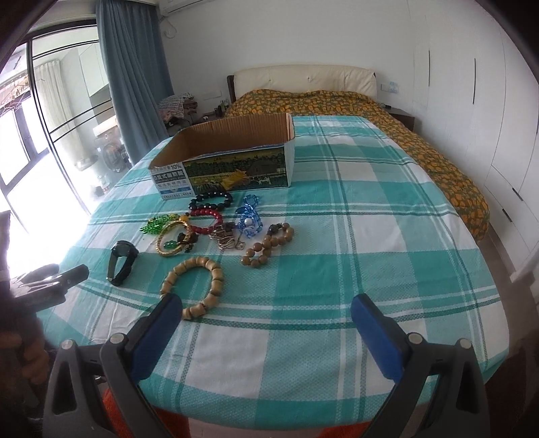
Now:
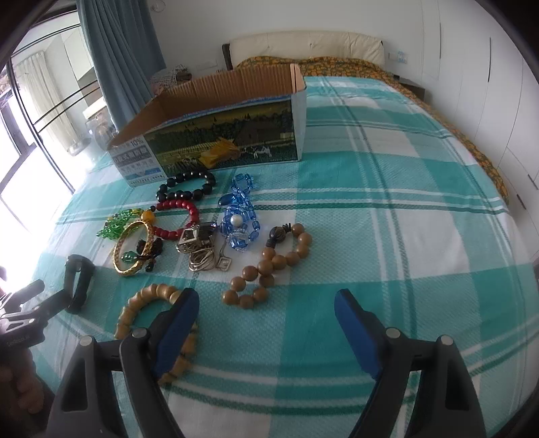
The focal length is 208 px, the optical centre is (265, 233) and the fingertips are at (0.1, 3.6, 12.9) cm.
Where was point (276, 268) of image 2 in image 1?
[272, 245]
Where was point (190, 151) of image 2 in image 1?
[215, 176]
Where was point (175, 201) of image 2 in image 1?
[204, 210]
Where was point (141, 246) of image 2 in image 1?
[182, 236]
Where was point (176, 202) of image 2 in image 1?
[205, 211]
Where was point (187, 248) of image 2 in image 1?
[216, 236]
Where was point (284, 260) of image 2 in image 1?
[277, 241]
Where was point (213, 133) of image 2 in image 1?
[233, 166]
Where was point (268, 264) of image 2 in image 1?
[268, 242]
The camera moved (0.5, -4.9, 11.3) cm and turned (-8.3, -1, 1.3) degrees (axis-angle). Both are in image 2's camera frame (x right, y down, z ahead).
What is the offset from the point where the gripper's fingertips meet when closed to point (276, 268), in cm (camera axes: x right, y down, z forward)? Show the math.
In image 1: (272, 245)
Lens distortion: small
With the camera's turn undone = (272, 245) rotated by (8.3, 1, -1.3) degrees = (276, 215)
Shift in y = 215 - 268 = -53 px
Pixels from centre = 215 - 233 = -18 px
Depth = (focal length * move down - pixels from centre * move ahead) / shift = (208 * (-4.9) - (-18) * 11.3) / (-53) = (-1019.2 - (-203.4)) / (-53) = -815.8 / (-53) = 15.4 cm
Right of the camera = (x - centre x) * depth / focal length = (276 - 265) * 15.4 / 208 = 0.8 cm
Down from the camera = (y - centre y) * depth / focal length = (268 - 233) * 15.4 / 208 = 2.6 cm
From the fingertips = (right, down, depth) - fingertips = (0.8, 2.6, 15.4) - (0.1, 3.6, 12.9) = (0.7, -1.0, 2.5) cm
Would the fingertips close on that exact spot? no
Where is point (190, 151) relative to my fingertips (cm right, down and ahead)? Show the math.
In image 1: (215, 176)
Lens distortion: too large to triangulate
Estimated depth ~ 23.1 cm
Right of the camera ~ -9.4 cm
Down from the camera ~ -10.2 cm
From the fingertips = (right, down, depth) - fingertips = (-9.4, -10.2, 23.1) - (0.1, 3.6, 12.9) = (-9.5, -13.8, 10.2) cm
Would the fingertips close on that exact spot? no
